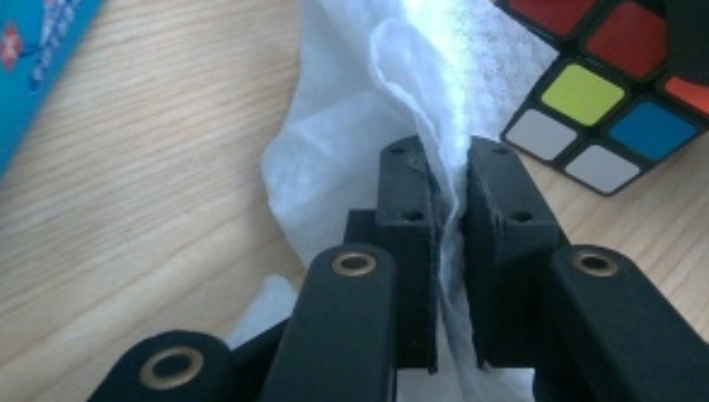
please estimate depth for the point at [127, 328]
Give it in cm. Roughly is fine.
10

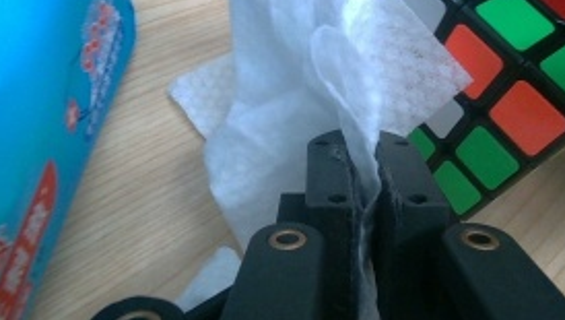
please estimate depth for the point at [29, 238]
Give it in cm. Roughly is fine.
9

